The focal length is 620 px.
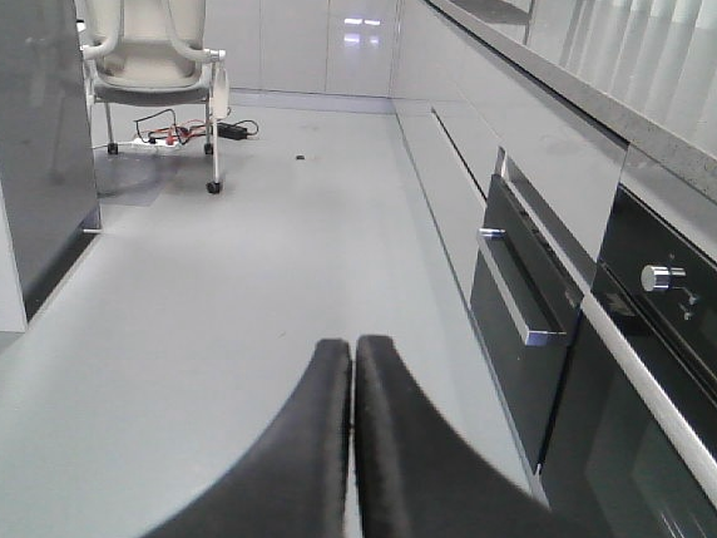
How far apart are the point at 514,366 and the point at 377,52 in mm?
2872

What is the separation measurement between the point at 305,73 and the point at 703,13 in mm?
2518

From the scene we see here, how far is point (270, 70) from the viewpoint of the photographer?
148.99 inches

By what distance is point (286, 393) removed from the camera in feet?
4.996

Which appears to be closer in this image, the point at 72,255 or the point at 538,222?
the point at 538,222

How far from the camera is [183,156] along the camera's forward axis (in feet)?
9.722

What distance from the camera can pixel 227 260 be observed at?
6.838ft

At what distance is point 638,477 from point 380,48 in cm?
334.7

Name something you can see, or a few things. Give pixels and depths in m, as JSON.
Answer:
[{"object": "white chair", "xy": [147, 39], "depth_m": 2.234}, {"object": "steel handle", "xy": [509, 292], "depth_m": 1.252}]

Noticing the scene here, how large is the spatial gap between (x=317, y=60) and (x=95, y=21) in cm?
177.0

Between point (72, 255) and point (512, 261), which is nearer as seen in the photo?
point (512, 261)

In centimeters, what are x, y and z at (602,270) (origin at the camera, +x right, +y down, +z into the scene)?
(34.9, 0.1, 89.7)

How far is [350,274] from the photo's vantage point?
6.738ft

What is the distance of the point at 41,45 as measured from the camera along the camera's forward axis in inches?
65.71

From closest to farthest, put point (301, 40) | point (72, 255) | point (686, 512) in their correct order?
point (686, 512) → point (72, 255) → point (301, 40)

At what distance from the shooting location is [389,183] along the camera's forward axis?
282.9 centimetres

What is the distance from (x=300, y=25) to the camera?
364.7 cm

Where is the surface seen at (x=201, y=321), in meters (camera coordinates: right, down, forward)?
(-0.443, 0.148, 1.757)
